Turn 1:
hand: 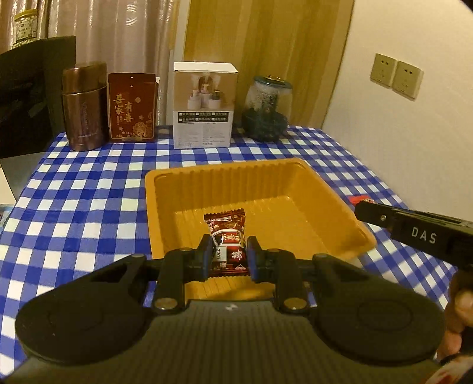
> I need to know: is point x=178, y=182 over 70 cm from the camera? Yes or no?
No.
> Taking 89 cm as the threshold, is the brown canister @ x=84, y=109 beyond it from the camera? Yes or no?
No.
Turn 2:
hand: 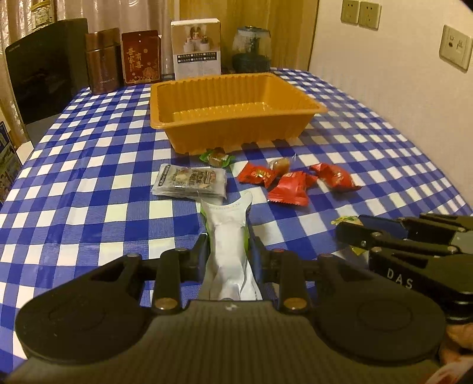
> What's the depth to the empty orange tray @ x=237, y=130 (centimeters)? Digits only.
31.5
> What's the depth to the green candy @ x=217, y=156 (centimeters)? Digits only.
30.4
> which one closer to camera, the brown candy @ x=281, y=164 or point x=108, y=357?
point x=108, y=357
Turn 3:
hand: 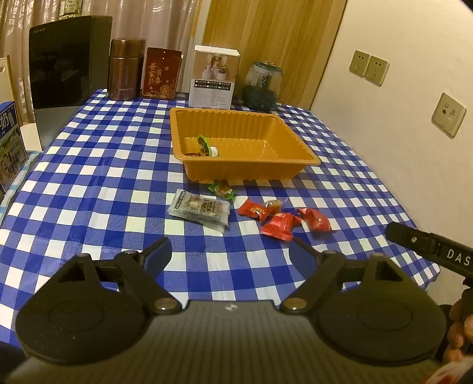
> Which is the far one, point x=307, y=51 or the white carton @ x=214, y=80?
point x=307, y=51
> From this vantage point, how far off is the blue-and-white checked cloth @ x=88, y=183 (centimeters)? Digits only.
31.4
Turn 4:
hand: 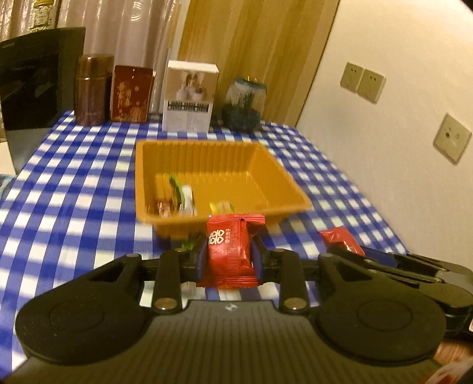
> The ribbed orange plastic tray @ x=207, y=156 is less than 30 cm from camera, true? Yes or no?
No.
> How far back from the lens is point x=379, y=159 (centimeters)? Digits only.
51.2
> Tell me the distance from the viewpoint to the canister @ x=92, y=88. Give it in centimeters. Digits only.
45.2
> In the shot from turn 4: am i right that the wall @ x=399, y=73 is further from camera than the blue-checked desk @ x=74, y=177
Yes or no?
Yes.
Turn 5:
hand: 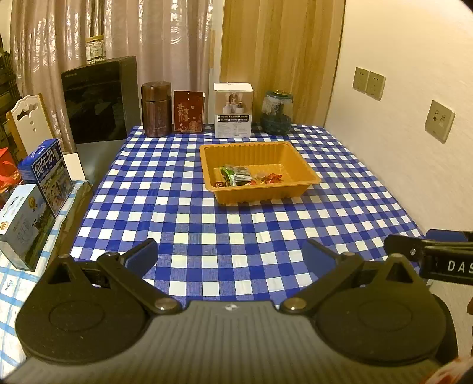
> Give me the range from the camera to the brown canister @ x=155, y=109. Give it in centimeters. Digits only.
71.6
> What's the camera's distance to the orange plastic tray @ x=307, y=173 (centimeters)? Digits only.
54.2
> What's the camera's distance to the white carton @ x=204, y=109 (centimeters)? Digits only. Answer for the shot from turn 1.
45.0
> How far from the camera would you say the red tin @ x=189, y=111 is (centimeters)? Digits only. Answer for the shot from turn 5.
75.5
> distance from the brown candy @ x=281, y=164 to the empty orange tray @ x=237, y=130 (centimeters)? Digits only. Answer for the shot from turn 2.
8.5
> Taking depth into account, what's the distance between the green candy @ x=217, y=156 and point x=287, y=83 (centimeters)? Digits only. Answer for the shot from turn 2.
24.2
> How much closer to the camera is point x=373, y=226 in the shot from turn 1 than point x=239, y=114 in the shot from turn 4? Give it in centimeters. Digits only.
27.0
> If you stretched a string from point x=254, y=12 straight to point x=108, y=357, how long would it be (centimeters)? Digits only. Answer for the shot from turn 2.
84.2
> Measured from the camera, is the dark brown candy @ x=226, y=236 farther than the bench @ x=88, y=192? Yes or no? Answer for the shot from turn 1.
No.
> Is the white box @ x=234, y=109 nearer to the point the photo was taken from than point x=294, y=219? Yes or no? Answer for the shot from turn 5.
No.
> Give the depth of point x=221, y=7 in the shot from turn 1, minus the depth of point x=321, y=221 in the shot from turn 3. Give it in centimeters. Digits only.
9.2
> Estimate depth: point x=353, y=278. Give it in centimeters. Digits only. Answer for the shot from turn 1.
7.3
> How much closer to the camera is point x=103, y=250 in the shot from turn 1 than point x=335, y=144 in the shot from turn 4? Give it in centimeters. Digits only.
42.0
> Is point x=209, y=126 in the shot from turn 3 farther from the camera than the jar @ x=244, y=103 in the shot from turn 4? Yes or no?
No.
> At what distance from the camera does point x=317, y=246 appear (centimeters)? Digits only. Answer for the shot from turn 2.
21.4
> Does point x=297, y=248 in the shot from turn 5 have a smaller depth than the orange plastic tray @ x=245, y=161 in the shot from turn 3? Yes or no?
No.
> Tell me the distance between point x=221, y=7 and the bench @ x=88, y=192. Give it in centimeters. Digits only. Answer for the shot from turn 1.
51.8
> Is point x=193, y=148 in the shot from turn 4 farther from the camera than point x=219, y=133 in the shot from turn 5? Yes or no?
No.
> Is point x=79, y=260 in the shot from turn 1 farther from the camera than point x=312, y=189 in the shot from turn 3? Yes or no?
No.
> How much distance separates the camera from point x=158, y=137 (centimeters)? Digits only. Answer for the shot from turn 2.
35.9
